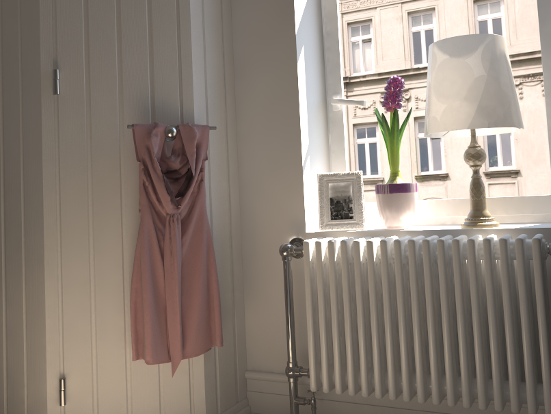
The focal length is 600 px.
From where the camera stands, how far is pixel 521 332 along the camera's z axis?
1.97 meters

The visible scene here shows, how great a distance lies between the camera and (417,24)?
2324mm

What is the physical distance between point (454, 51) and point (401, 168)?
565 millimetres

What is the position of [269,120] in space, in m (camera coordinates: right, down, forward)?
(-0.03, -0.34, 2.38)

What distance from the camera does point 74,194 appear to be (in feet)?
6.86

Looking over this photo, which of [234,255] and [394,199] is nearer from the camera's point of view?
[394,199]

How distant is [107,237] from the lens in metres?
2.12

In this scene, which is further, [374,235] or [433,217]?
[433,217]

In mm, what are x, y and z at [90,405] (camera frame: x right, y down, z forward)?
(-614, 655, 2116)

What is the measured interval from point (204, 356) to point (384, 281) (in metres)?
0.71

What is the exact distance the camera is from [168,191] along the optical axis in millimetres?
2094

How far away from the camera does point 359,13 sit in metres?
2.44

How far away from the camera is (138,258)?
2.09 m

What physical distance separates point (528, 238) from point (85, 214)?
1.48m

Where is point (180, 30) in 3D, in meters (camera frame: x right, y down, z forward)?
(-0.35, -0.65, 2.18)

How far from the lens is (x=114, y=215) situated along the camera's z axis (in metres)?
2.13

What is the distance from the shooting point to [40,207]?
207cm

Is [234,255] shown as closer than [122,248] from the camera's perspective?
No

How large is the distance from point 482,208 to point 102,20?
1.48 metres

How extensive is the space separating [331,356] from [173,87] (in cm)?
111

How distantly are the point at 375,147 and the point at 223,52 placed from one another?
725 millimetres
